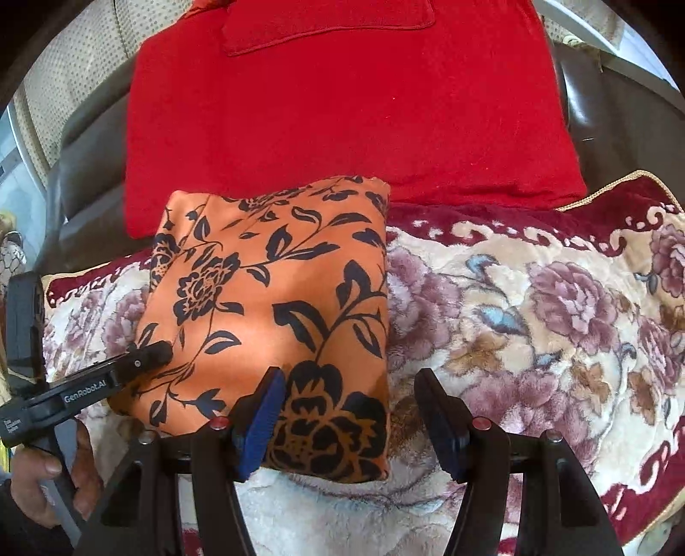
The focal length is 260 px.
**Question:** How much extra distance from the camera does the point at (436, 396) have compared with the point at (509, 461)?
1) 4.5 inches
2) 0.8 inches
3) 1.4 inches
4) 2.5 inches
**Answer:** 3

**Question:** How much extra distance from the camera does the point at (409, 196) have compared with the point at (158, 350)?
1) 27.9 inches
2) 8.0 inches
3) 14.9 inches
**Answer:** 2

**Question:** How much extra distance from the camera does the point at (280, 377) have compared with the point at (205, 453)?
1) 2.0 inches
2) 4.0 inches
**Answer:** 1

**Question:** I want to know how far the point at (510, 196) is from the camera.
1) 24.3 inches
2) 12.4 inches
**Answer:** 2

